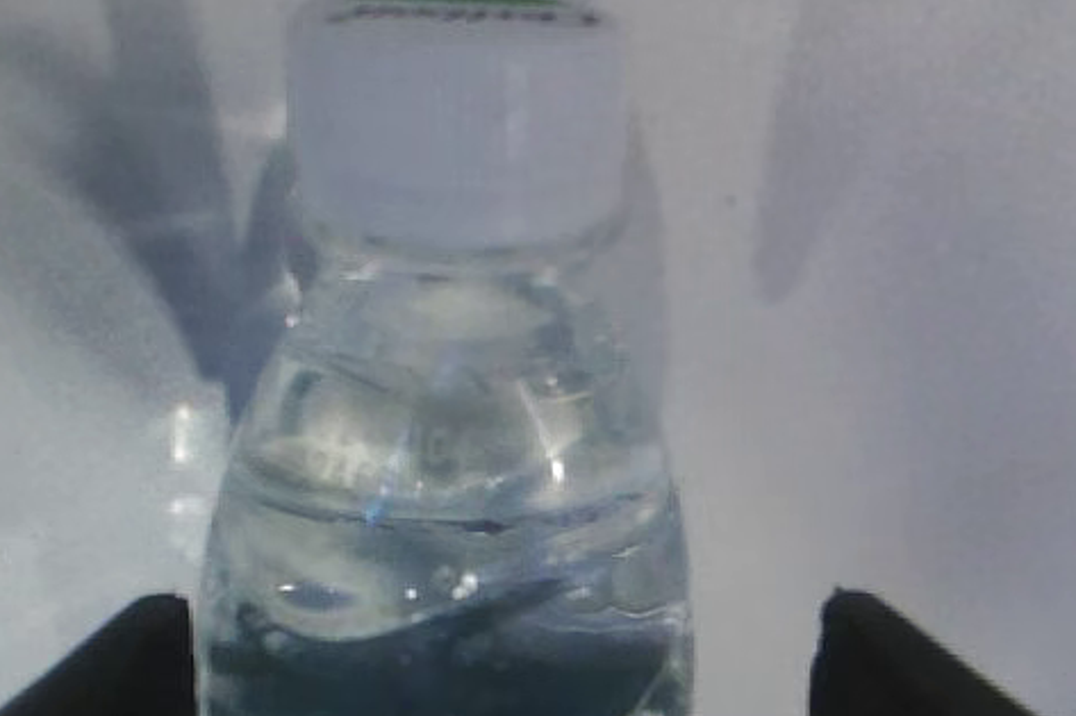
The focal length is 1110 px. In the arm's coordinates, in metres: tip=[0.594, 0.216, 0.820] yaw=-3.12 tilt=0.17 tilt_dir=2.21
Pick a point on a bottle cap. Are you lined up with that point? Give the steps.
Bottle cap: pixel (456, 117)
Going straight down, the gripper lands at: (506, 674)
Offset right in the image ~ -0.006 m
Offset up in the image ~ 0.061 m
Image right, in the arm's axes = (cos(yaw), sin(yaw)) = (cos(-3.12), sin(-3.12)) = (-1.000, -0.022)
Image up, in the arm's axes = (-sin(yaw), cos(yaw)) = (0.022, -1.000)
Move = offset right * image right + offset up * image up = -0.006 * (-1.000, -0.022) + 0.061 * (0.022, -1.000) = (0.007, -0.061) m
New position = tip + move = (0.594, 0.216) + (0.007, -0.061) = (0.601, 0.155) m
Length of the move = sqrt(0.007**2 + (-0.061)**2) = 0.061 m
Lined up (within 0.02 m)? 0.061 >= 0.02, so no
